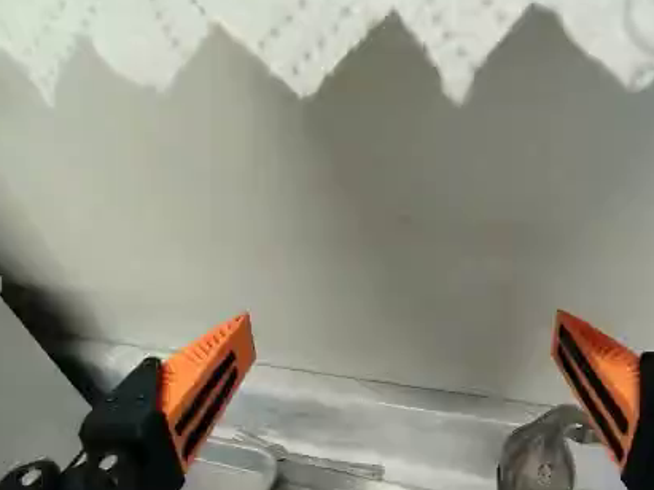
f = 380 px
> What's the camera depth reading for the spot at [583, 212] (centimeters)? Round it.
The depth is 23 cm.
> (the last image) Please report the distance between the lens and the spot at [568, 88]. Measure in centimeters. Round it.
The spot at [568, 88] sits about 19 cm away.
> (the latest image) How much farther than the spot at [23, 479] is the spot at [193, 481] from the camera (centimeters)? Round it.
Just about 35 cm.
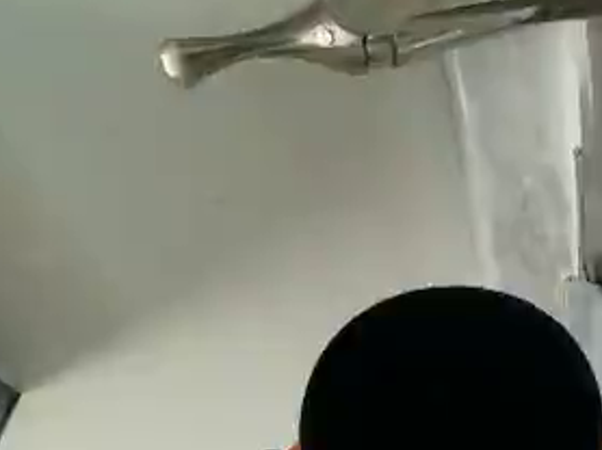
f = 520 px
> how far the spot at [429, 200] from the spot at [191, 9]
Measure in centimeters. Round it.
Close to 22 cm.
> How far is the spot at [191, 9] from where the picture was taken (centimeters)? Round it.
I'd estimate 41 cm.
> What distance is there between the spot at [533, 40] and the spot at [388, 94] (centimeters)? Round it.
Estimated: 12 cm.
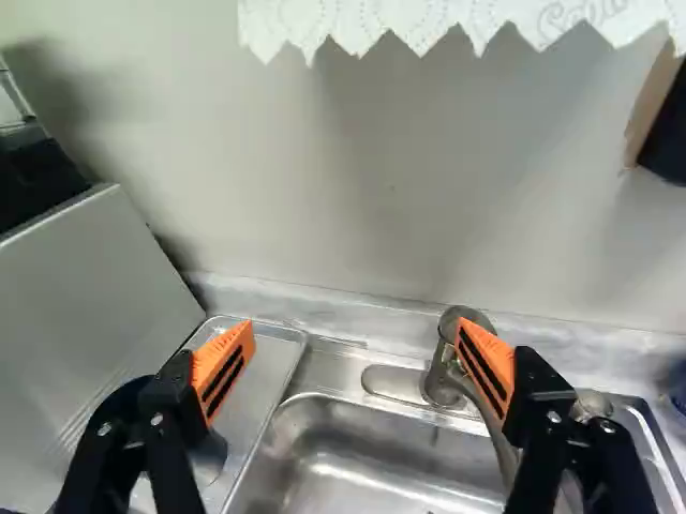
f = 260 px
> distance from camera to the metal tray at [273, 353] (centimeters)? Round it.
About 49 cm.
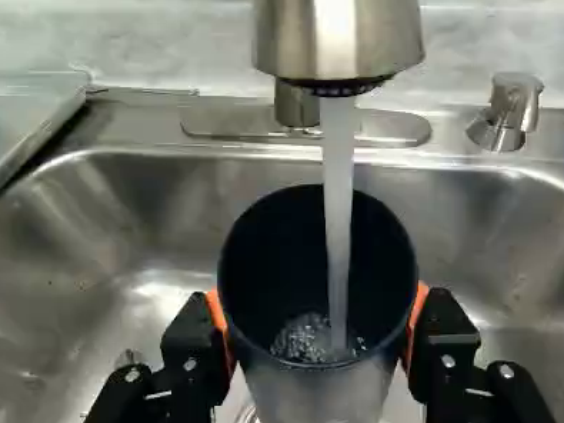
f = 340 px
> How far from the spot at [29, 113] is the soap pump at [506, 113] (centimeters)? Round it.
About 51 cm.
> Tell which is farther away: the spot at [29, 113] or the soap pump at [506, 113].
The spot at [29, 113] is farther.
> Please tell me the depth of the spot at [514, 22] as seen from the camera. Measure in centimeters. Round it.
31 cm, roughly.
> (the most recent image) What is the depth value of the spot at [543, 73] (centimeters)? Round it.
I'd say 34 cm.
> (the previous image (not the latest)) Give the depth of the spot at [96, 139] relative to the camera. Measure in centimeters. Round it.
The camera is 40 cm from the spot at [96, 139].
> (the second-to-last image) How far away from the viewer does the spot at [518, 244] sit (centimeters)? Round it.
Around 34 cm.
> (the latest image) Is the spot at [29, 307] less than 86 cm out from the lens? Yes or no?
yes
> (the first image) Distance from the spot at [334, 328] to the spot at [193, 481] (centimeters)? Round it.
~25 cm
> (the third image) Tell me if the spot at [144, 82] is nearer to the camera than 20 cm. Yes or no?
no
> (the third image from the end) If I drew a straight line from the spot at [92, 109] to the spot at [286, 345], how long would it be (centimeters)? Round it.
Somewhere around 24 cm.
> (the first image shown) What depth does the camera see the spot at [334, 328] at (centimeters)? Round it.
Close to 38 cm.
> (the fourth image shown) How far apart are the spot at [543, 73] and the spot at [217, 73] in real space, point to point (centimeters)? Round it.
Straight line: 36 cm.
